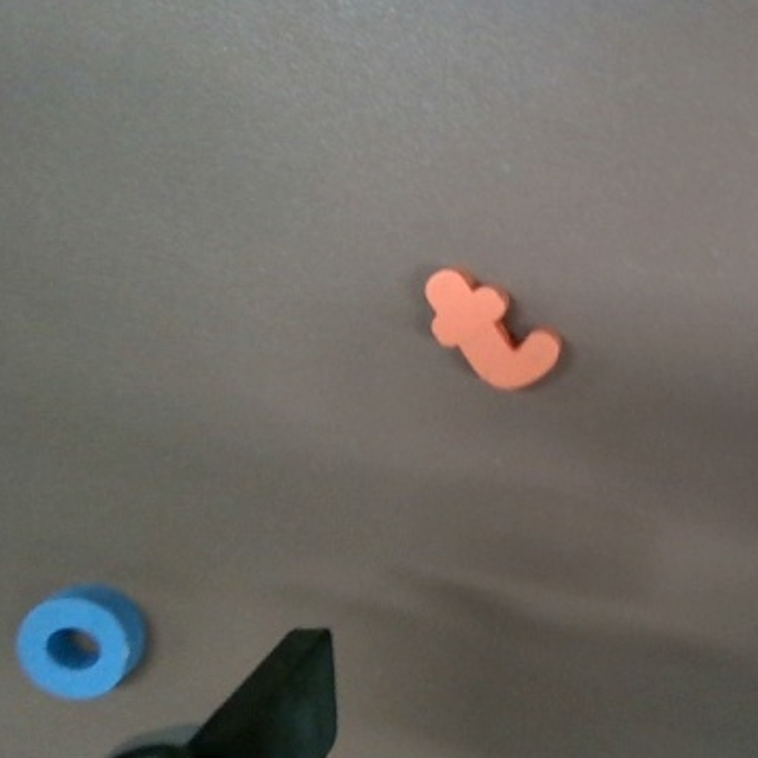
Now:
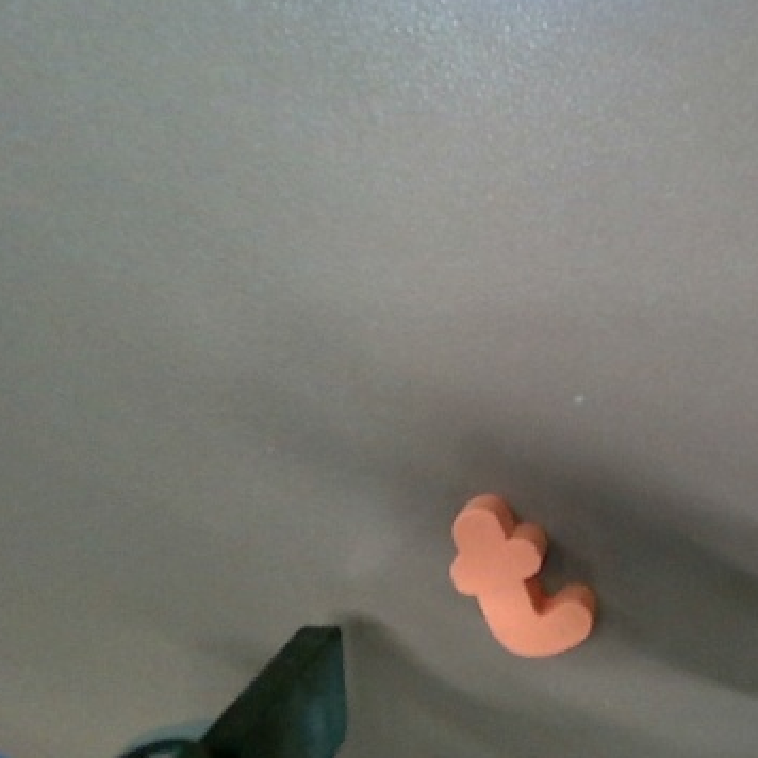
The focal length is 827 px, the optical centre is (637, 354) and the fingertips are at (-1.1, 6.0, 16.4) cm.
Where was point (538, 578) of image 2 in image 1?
[505, 321]
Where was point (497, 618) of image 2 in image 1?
[476, 357]
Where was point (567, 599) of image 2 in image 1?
[534, 334]
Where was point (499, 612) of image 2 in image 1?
[477, 352]
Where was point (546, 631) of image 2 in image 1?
[520, 362]
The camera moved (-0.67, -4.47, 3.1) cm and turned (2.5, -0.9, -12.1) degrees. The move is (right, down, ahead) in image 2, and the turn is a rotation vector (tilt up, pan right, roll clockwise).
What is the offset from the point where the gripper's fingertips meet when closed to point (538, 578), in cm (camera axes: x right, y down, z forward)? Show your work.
In image 1: (505, 321)
Lens distortion: small
Corrected for the turn = (505, 321) rotated by (-2.5, 0.9, 12.1) degrees = (524, 331)
Parallax in y = 331 − 578 = -247 px
Pixels from centre = 331 − 354 = -23 px
Depth = (focal length × move down − pixels from centre × move ahead) ÷ parallax = (827 × (-4.47) − (-23) × 3.1) ÷ (-247) = (-3696.69 − (-71.3)) ÷ (-247) = -3625.39 ÷ (-247) = 14.7 cm
Right of the camera = (x − centre x) × depth ÷ focal length = (538 − 637) × 14.7 ÷ 827 = -1.8 cm
Down from the camera = (y − centre y) × depth ÷ focal length = (578 − 354) × 14.7 ÷ 827 = 4.0 cm
From the fingertips = (right, down, depth) − fingertips = (-1.8, 4.0, 14.7) − (-1.1, 6.0, 16.4) = (-0.7, -2.0, -1.7) cm
Is that point where the fingertips would close? no
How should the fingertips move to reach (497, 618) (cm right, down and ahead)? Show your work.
In image 1: (476, 357)
Lens distortion: small
Corrected for the turn = (476, 357) rotated by (-2.5, 0.9, 12.1) degrees = (488, 360)
Parallax in y = 360 − 618 = -258 px
Pixels from centre = 360 − 354 = 6 px
Depth = (focal length × move down − pixels from centre × move ahead) ÷ parallax = (827 × (-4.47) − 6 × 3.1) ÷ (-258) = (-3696.69 − 18.6) ÷ (-258) = -3715.29 ÷ (-258) = 14.4 cm
Right of the camera = (x − centre x) × depth ÷ focal length = (497 − 637) × 14.4 ÷ 827 = -2.4 cm
Down from the camera = (y − centre y) × depth ÷ focal length = (618 − 354) × 14.4 ÷ 827 = 4.6 cm
From the fingertips = (right, down, depth) − fingertips = (-2.4, 4.6, 14.4) − (-1.1, 6.0, 16.4) = (-1.3, -1.4, -2.0) cm
Is that point where the fingertips would close? maybe
